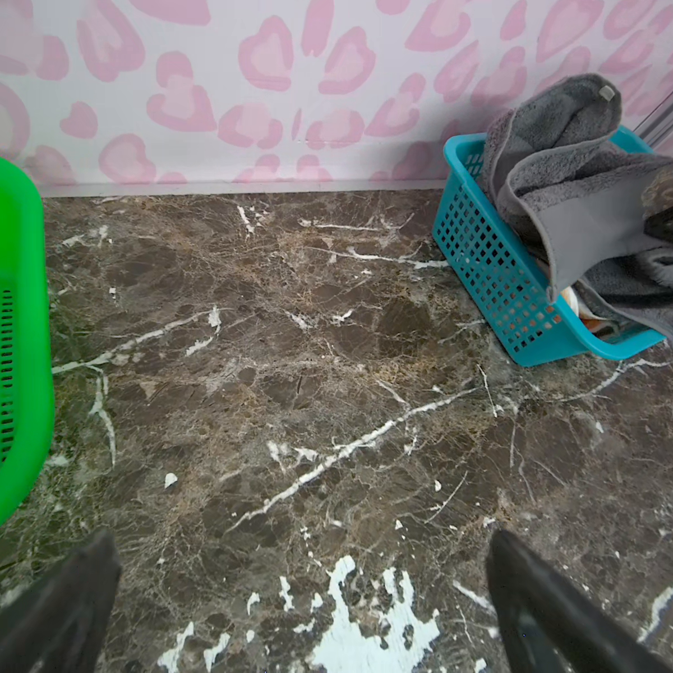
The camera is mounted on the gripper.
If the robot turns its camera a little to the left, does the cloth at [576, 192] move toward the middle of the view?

No

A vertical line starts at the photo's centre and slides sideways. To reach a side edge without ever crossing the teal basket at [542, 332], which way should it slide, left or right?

Left

